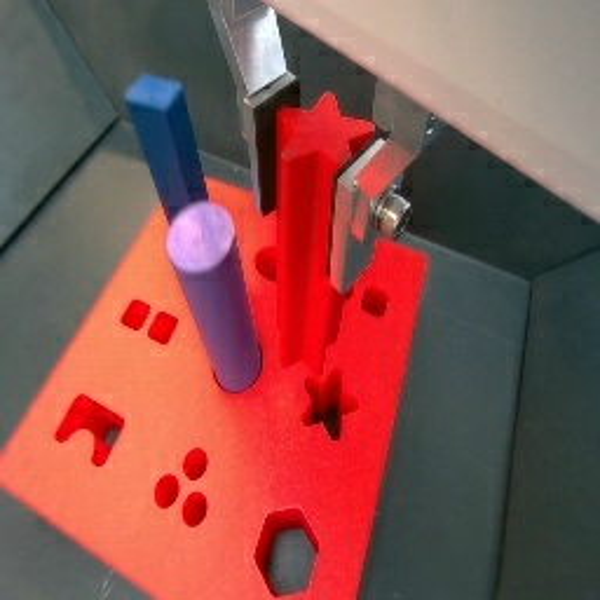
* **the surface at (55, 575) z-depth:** 9.8 in.
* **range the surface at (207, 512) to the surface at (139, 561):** 1.6 in.
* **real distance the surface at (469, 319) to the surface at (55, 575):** 13.8 in.
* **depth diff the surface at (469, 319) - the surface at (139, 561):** 4.4 in.
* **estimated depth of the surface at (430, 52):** 2.7 in.
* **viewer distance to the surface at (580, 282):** 11.3 in.
